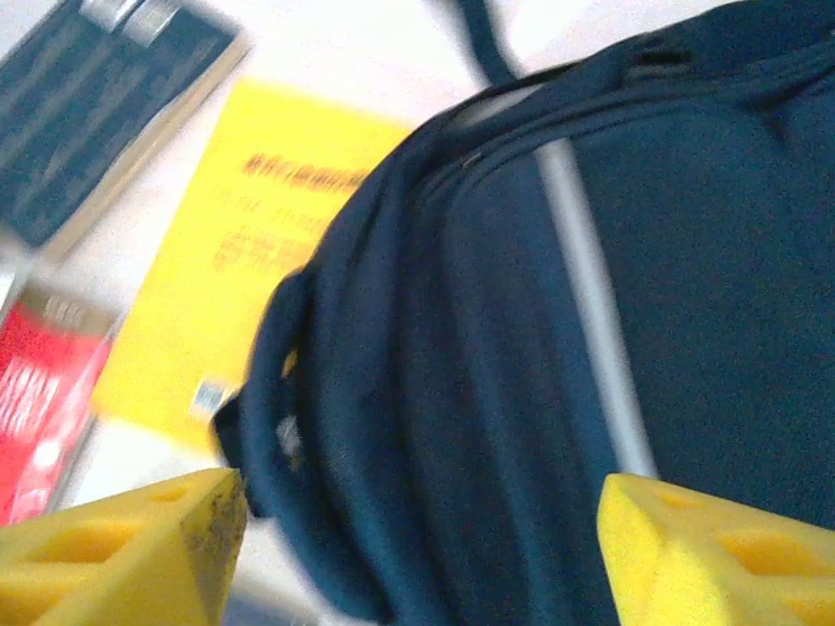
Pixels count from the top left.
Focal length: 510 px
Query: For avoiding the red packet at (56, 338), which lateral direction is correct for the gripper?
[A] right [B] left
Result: A
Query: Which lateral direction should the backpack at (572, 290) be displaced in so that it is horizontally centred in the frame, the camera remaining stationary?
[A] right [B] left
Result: B
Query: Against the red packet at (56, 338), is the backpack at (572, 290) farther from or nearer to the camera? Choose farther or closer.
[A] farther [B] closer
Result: B
